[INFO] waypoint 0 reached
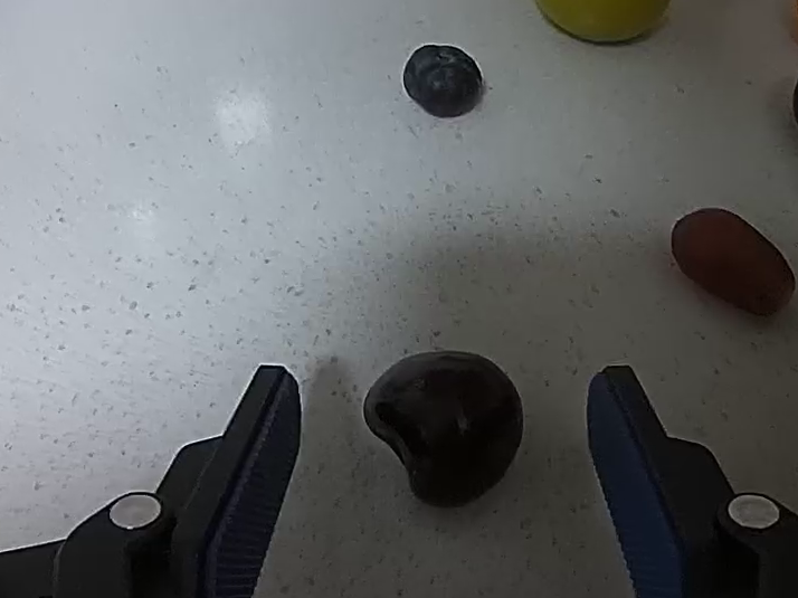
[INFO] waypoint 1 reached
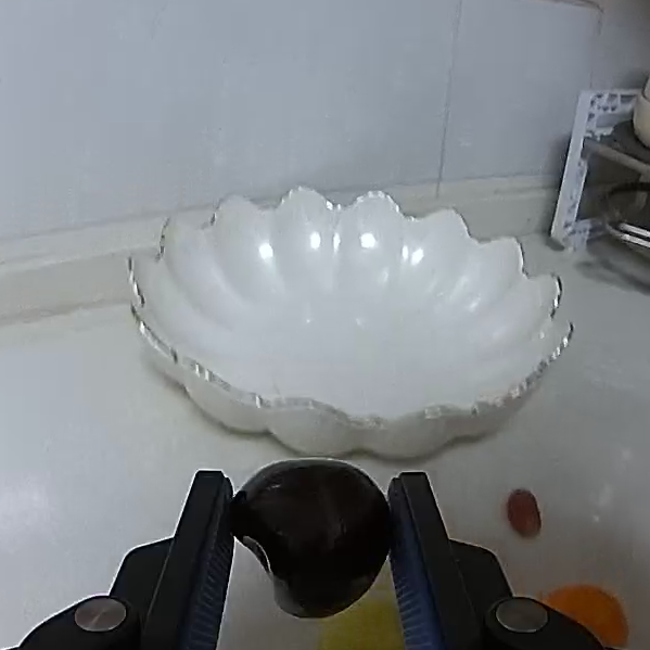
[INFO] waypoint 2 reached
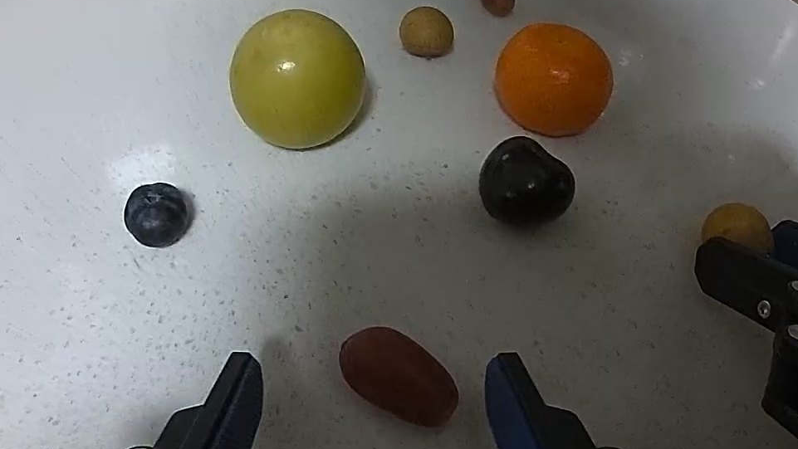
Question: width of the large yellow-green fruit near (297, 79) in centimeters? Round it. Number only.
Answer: 5

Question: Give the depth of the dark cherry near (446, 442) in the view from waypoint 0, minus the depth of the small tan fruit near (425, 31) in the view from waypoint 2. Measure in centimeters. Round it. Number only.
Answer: -9

